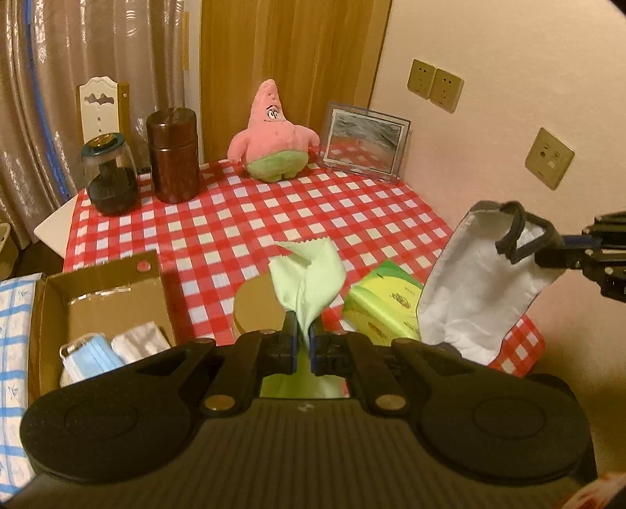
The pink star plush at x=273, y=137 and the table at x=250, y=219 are 7.7 in apart.
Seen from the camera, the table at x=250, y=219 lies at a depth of 23.8 in.
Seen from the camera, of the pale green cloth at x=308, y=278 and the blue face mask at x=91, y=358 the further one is the blue face mask.
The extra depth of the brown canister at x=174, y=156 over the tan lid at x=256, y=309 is 9.4 in.
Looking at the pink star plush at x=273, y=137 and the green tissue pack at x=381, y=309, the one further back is the pink star plush.
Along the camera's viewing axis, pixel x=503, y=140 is 18.8 in out.
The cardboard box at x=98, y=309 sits 15.6 in from the camera.
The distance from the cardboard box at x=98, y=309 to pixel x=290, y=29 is 29.0 in.
